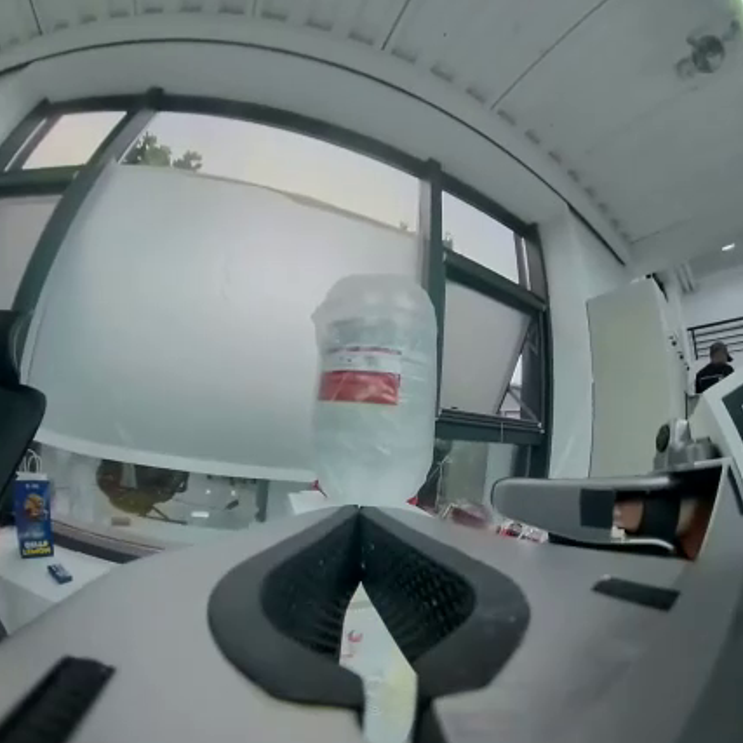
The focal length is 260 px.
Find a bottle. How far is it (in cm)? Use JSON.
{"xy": [378, 324], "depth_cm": 45.3}
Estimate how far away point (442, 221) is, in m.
1.221
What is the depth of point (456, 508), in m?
1.290
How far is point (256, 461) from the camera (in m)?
0.904
